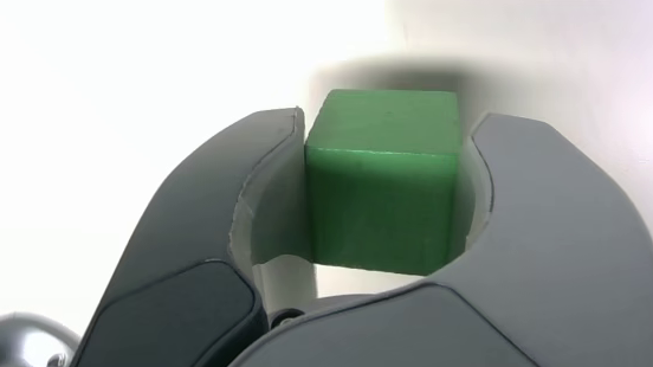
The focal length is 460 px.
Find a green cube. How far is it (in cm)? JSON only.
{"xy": [383, 148], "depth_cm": 11.1}
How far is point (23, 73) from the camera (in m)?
0.258
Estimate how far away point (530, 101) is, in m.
0.209
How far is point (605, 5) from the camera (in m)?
0.186
